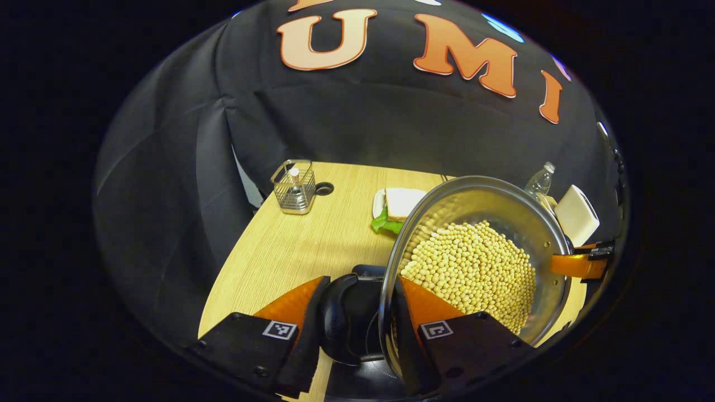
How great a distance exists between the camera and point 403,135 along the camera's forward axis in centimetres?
51.7

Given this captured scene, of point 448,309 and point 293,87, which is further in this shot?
point 293,87

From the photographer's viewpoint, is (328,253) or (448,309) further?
(328,253)

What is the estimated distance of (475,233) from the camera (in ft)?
0.610

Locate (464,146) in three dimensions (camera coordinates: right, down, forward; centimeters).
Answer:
(35.7, -21.2, 48.4)

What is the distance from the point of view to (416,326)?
6.7 centimetres

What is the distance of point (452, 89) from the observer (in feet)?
1.097

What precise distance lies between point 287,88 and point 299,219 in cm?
47.8

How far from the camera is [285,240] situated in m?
0.414

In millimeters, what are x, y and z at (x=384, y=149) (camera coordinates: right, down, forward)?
(92, -207, 583)

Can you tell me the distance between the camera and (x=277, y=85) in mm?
413

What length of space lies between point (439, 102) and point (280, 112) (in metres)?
0.525

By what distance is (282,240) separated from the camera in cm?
41.3

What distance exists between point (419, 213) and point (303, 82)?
0.546 meters

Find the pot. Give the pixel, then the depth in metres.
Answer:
(475, 262), 0.160 metres

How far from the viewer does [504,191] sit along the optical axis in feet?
0.555

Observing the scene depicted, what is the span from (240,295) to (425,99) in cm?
74.8

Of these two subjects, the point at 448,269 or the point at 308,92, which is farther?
the point at 308,92
